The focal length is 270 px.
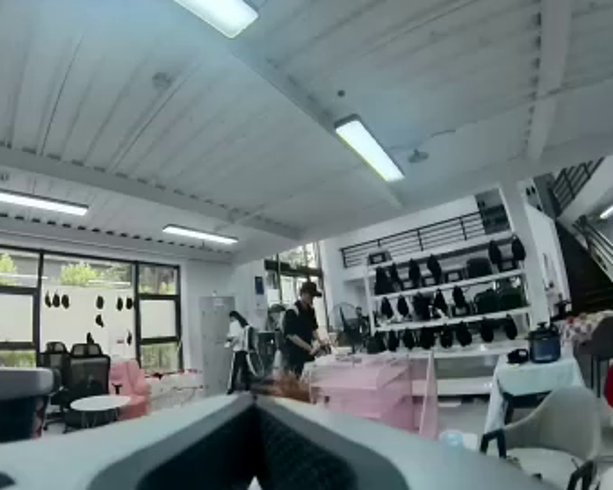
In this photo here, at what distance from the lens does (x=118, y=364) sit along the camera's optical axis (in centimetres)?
290.4

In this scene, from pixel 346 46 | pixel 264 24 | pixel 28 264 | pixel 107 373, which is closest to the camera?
pixel 264 24

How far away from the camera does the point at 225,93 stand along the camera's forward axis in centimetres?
186.2

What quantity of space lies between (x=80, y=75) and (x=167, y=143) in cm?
97.7

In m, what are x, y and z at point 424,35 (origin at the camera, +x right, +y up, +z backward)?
(0.829, 1.410, -1.596)

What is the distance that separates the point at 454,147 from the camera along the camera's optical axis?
9.785 ft

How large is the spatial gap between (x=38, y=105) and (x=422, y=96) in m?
3.06

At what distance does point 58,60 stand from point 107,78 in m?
0.35

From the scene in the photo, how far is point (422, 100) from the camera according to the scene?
2228mm

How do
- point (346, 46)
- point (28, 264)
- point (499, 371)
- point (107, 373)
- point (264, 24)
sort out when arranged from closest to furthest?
point (264, 24) < point (346, 46) < point (499, 371) < point (107, 373) < point (28, 264)

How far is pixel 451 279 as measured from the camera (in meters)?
3.33

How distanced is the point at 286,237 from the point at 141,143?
3005 mm

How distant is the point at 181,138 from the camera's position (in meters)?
2.22

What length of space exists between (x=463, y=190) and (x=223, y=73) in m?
3.50

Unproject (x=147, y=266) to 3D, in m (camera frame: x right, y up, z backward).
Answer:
(-2.924, -0.372, -4.507)

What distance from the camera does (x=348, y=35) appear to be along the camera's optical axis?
157.1 cm

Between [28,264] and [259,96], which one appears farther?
[28,264]

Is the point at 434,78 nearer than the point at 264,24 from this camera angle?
No

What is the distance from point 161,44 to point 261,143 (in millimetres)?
1293

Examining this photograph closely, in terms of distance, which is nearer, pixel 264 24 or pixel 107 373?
pixel 264 24

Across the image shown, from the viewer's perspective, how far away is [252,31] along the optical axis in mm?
1437

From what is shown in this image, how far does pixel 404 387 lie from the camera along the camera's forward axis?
2.739 feet

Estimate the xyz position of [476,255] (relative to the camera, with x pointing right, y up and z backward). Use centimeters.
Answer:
(222.7, -11.1, -338.0)
